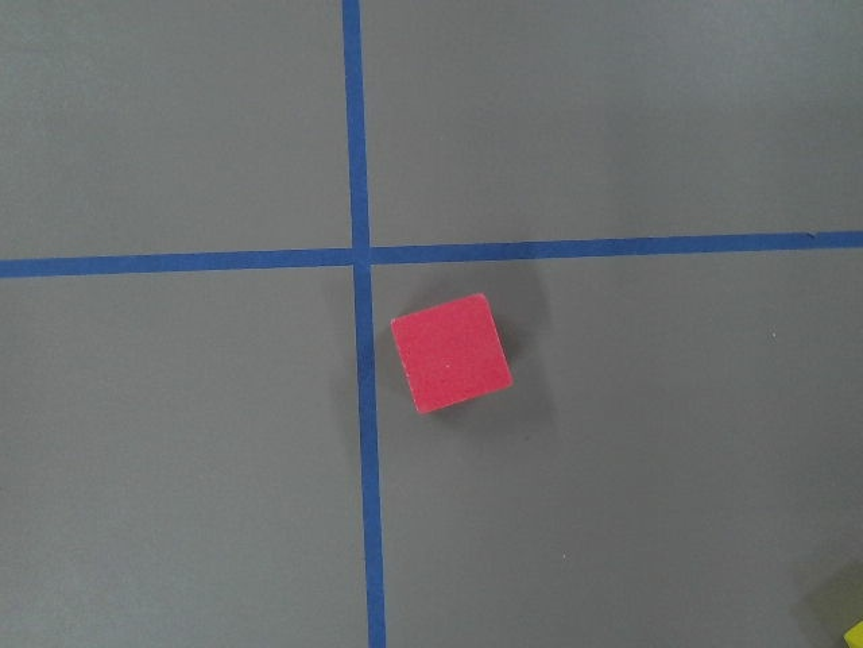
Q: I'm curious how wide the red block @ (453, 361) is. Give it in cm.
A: My estimate is 4.9 centimetres.
